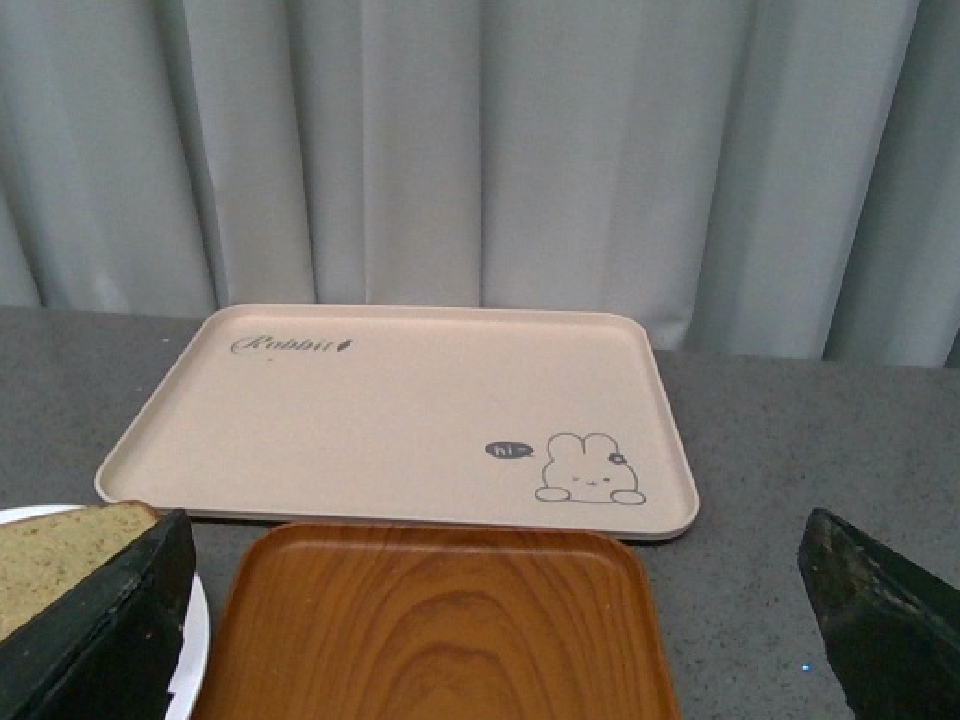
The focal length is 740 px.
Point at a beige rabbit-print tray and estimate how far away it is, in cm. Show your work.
Location: (296, 409)
Edges: (147, 402), (675, 429)
Apparent size = sqrt((675 - 147)**2 + (429 - 402)**2) = 529 px
True size ~ 38.3 cm
Distance from the camera = focal length * true size / apparent size = 740 * 38.3 / 529 = 53.6 cm
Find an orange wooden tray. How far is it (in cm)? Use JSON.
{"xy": [391, 659], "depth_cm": 36.5}
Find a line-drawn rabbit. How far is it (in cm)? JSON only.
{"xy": [589, 469], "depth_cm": 48.6}
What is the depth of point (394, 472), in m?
0.49
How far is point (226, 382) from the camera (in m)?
0.58
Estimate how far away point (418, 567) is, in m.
0.42
